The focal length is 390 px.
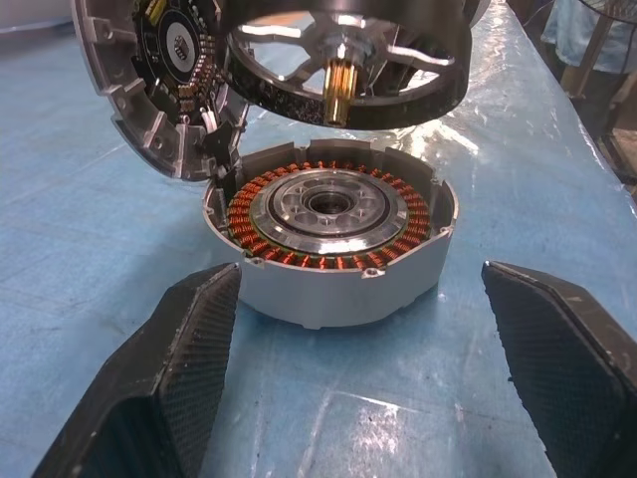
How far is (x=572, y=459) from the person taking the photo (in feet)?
0.22

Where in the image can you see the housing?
(333, 233)

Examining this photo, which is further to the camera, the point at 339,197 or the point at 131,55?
the point at 339,197

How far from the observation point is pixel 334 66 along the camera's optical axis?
0.11 meters

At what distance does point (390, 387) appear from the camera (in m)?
0.12

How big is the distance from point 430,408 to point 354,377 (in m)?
0.02

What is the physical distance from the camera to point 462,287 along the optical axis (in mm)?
157

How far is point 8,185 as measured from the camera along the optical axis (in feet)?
0.69

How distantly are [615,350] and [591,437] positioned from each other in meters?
0.01

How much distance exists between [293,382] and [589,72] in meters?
1.23

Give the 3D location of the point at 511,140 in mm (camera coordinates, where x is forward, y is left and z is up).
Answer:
(273, -134, 71)

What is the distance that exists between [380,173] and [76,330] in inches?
5.20

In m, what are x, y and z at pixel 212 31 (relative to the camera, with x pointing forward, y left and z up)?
(0.145, 0.040, 0.079)

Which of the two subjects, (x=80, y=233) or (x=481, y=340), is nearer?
(x=481, y=340)

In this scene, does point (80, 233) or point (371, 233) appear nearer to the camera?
point (371, 233)

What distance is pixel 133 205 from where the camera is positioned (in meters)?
0.20

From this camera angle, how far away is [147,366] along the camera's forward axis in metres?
0.06

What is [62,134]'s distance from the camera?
0.865 feet
